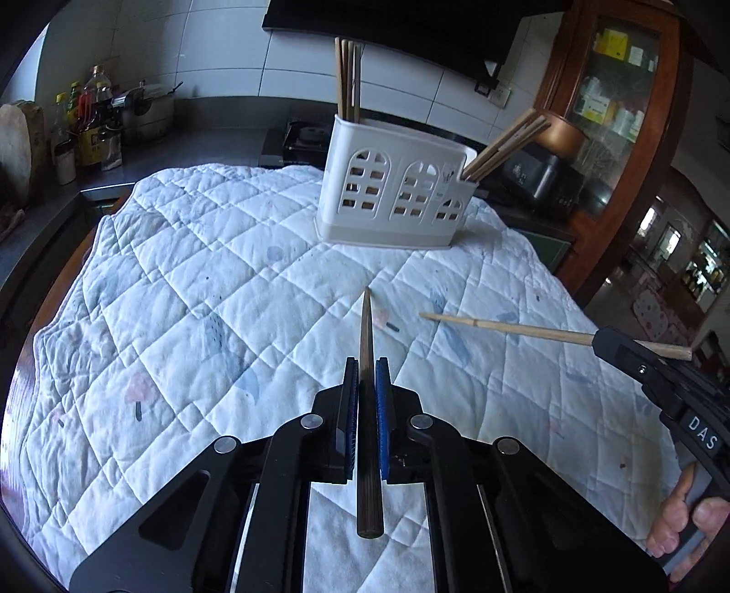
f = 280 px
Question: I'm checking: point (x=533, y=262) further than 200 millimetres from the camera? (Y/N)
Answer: Y.

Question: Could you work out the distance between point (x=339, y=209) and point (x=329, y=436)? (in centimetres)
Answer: Approx. 26.8 centimetres.

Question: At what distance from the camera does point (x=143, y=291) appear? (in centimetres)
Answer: Approx. 20.3 centimetres.

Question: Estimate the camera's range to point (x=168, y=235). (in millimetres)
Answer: Approx. 267 millimetres.

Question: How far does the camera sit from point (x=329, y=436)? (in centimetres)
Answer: Approx. 7.8 centimetres.

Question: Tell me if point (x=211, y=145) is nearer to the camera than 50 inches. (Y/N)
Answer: Y.

